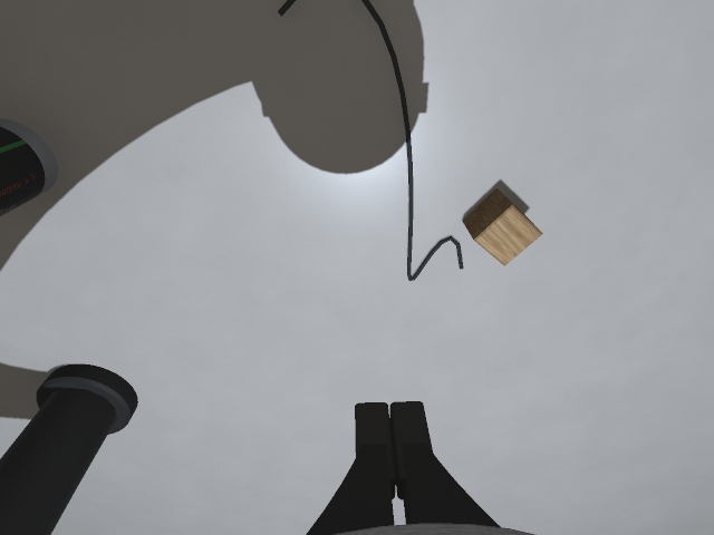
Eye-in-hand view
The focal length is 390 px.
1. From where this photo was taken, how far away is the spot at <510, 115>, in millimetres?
Close to 279 mm.
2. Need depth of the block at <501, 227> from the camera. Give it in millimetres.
I'd estimate 285 mm.
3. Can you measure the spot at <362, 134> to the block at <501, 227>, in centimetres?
Just about 12.2 cm.
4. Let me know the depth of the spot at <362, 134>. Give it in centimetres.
Looks like 28.3 cm.
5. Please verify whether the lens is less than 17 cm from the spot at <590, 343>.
Nope.
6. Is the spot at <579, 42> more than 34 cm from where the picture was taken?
Nope.
